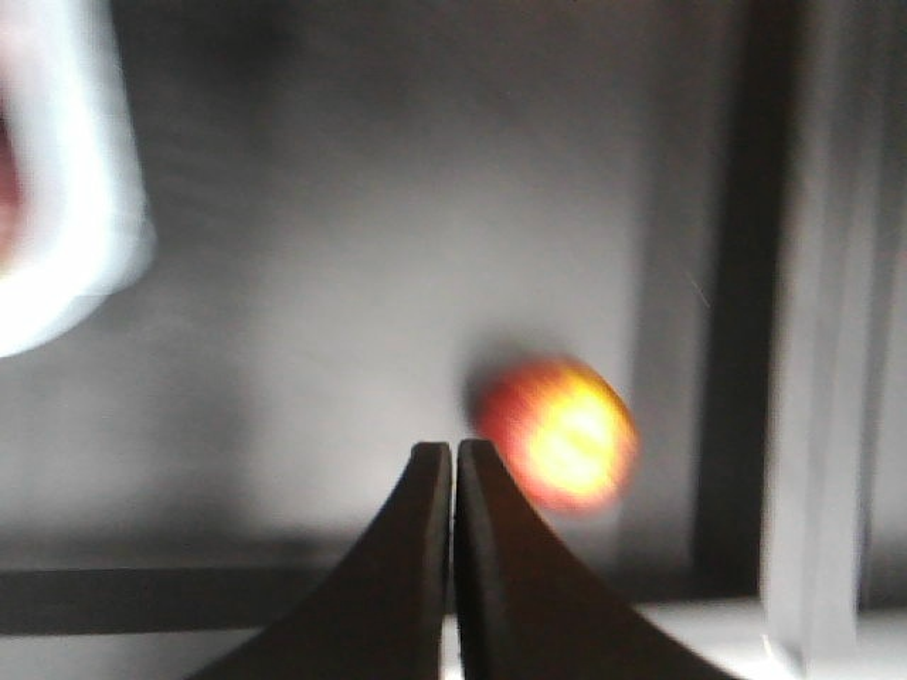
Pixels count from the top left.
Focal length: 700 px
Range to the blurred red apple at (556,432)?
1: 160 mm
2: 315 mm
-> 2
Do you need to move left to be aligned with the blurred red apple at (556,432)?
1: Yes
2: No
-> 2
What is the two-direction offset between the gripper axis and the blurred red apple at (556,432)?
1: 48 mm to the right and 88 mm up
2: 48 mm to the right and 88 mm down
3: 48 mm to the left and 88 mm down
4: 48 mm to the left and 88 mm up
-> 2
